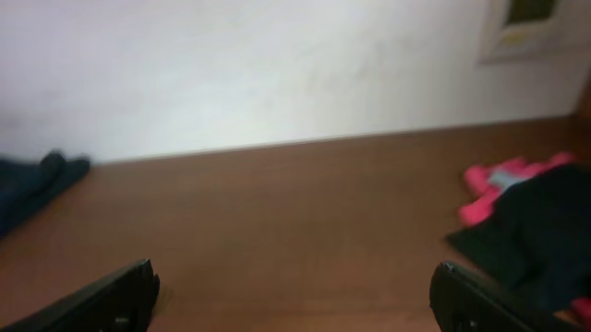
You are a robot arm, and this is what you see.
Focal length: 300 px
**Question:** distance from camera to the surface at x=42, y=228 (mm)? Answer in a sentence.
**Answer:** The distance between the lens and the surface at x=42, y=228 is 535mm.

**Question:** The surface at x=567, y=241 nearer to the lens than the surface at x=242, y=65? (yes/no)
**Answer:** yes

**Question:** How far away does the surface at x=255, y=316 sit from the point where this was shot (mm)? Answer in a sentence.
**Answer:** The distance between the camera and the surface at x=255, y=316 comes out to 338mm.

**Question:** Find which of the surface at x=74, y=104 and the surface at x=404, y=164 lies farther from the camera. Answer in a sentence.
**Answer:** Seen from the camera, of the surface at x=74, y=104 and the surface at x=404, y=164 the further one is the surface at x=74, y=104.

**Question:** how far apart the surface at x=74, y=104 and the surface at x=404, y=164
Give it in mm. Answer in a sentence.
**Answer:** Measured point to point, the surface at x=74, y=104 and the surface at x=404, y=164 are 697mm apart.

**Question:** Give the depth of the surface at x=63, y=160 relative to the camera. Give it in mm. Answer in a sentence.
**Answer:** The depth of the surface at x=63, y=160 is 658mm.

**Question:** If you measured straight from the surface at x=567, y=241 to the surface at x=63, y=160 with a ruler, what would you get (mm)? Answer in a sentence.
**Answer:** distance from the surface at x=567, y=241 to the surface at x=63, y=160 is roughly 887mm

